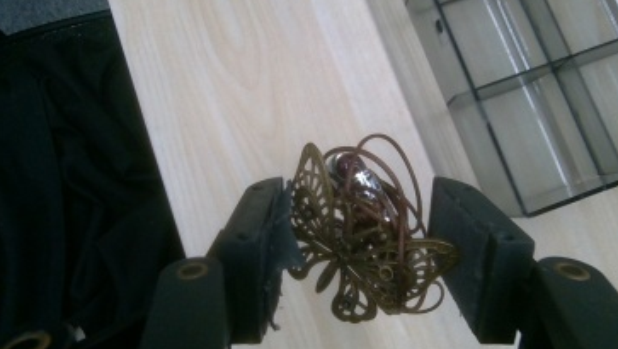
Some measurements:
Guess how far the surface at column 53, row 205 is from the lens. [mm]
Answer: 279 mm
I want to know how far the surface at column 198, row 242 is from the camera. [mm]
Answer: 196 mm
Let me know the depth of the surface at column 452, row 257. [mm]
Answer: 85 mm
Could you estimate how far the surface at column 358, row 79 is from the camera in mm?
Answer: 202 mm
